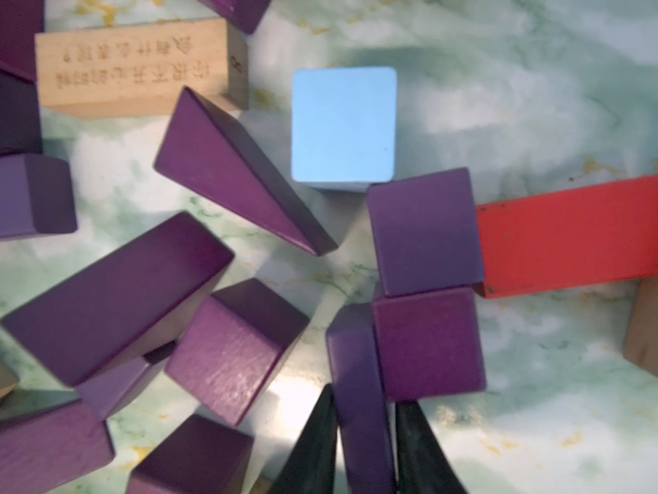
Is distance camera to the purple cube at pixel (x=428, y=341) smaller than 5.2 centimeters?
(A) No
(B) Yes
A
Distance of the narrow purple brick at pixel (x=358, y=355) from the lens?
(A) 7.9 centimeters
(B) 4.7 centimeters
A
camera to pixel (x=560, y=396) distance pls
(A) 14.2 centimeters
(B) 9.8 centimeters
B
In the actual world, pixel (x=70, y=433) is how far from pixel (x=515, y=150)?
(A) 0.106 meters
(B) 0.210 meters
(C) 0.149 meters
B
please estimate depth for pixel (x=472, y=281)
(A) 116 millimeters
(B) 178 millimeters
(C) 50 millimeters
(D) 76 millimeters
D
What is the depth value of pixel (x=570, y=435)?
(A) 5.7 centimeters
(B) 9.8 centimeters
B
